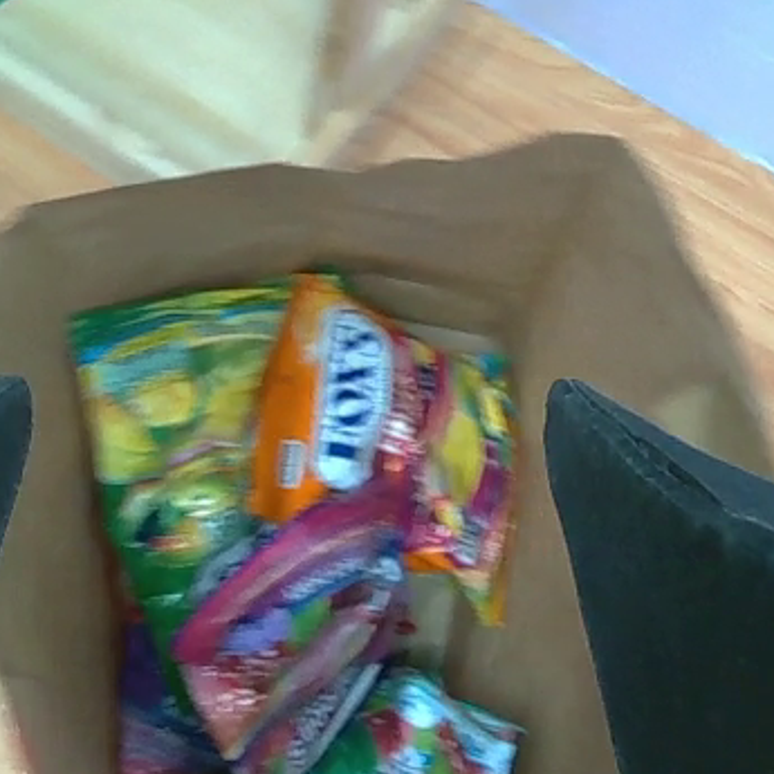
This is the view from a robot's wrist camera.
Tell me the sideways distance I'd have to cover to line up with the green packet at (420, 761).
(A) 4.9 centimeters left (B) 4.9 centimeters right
(B)
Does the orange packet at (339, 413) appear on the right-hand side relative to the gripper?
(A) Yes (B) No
(A)
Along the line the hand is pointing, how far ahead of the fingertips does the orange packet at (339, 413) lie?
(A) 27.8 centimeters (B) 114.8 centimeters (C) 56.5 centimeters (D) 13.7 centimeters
(D)
